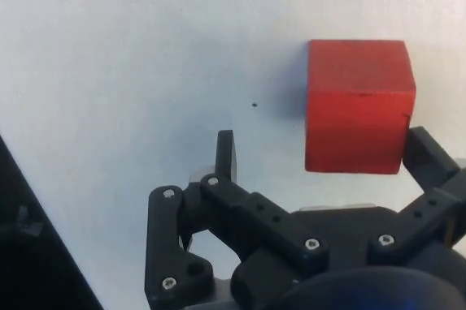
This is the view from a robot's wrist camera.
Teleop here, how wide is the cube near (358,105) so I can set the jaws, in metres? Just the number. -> 0.044
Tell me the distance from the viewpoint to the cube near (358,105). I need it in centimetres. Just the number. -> 20.9
